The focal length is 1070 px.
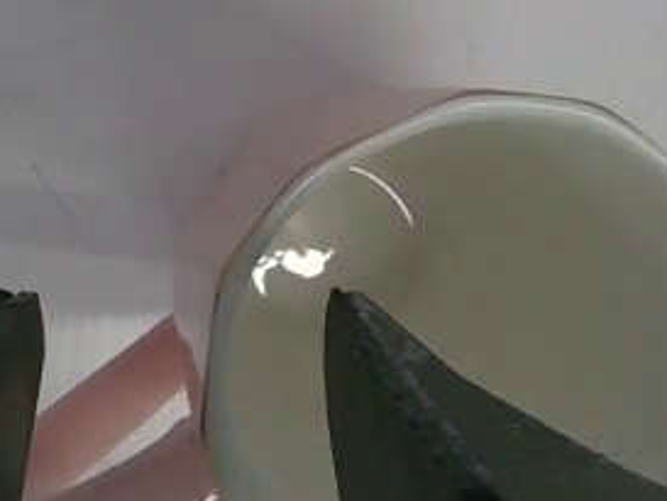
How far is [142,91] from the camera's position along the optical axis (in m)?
0.253

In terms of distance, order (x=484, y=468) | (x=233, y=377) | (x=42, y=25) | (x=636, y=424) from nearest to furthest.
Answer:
1. (x=484, y=468)
2. (x=233, y=377)
3. (x=636, y=424)
4. (x=42, y=25)

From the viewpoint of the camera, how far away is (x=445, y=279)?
0.803ft

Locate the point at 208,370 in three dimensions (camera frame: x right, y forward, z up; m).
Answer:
(-0.018, 0.152, -0.017)

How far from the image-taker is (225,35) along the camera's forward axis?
0.255m

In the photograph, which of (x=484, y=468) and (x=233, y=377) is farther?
(x=233, y=377)

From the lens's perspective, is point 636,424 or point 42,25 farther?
point 42,25

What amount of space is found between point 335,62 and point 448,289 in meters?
0.063

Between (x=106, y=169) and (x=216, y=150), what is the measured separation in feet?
0.090

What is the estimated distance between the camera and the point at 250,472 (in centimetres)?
15.7

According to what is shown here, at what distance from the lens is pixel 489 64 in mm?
272

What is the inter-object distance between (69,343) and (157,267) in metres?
0.029

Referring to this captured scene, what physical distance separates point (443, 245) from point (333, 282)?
0.097ft

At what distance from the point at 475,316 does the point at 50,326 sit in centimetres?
10.3

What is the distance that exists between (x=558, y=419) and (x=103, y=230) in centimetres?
11.9

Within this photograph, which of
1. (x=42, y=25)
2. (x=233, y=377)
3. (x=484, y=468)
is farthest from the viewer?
(x=42, y=25)

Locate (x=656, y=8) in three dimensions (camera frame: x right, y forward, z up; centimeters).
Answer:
(8.1, 28.0, 6.2)

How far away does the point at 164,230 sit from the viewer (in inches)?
10.22

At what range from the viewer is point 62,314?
0.845 ft

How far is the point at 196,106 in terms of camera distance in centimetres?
25.6

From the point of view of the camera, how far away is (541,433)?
0.323 ft

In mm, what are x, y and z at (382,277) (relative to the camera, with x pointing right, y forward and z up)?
(11, 260, -6)
